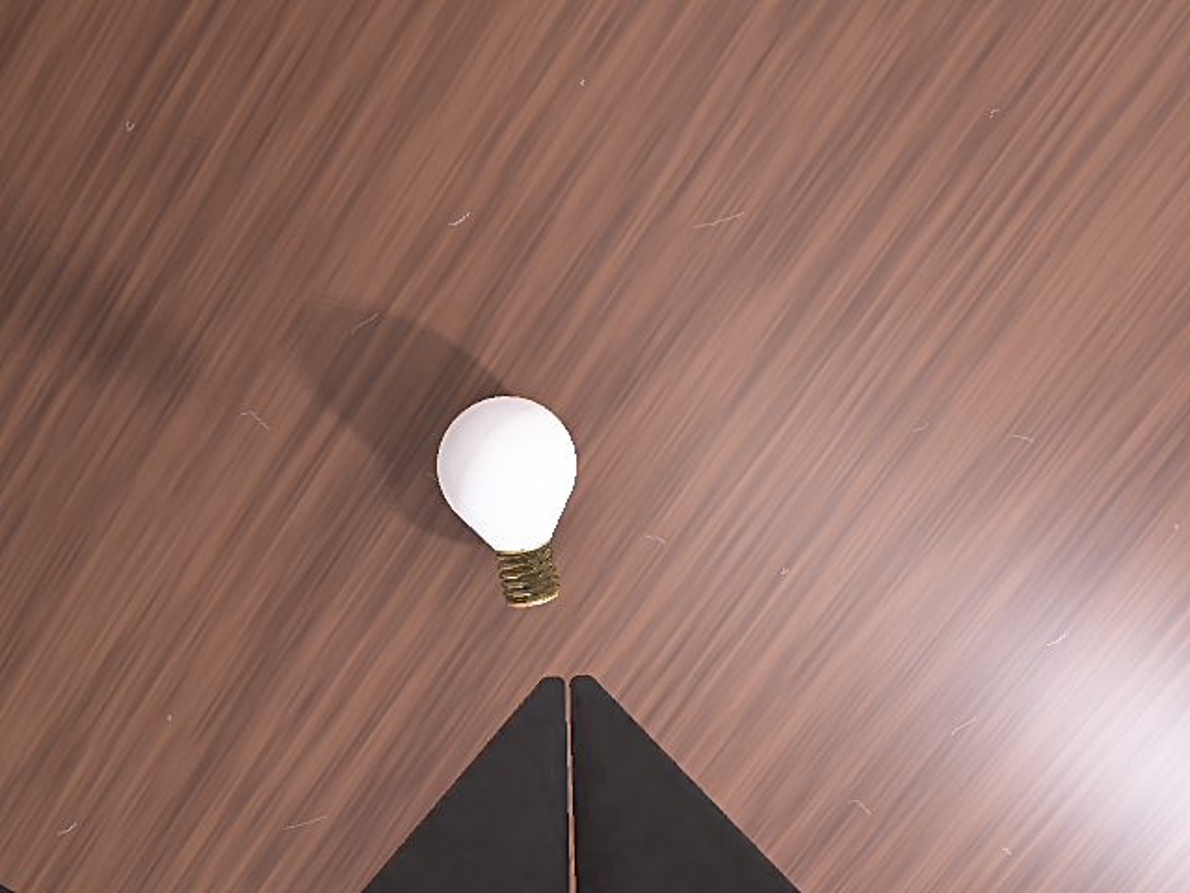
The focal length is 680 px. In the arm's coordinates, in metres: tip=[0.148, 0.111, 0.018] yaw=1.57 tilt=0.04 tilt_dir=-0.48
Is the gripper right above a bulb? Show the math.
Bulb: pixel (510, 488)
Going straight down, the gripper lands at: (568, 589)
Offset right in the image ≈ -0.011 m
Offset up in the image ≈ 0.034 m
Image right, in the arm's axes = (cos(yaw), sin(yaw)) = (cos(1.57), sin(1.57)) = (0.001, 1.000)
Image up, in the arm's axes = (-sin(yaw), cos(yaw)) = (-1.000, 0.001)
Move = offset right · image right + offset up · image up = -0.011 · (0.001, 1.000) + 0.034 · (-1.000, 0.001) = (-0.034, -0.011) m
Goal = tip + move = (0.148, 0.111) + (-0.034, -0.011) = (0.114, 0.100) m
Distance to move = √((-0.034)² + (-0.011)²) = 0.036 m
Lined up (within 0.02 m)? 0.036 ≥ 0.02, so no
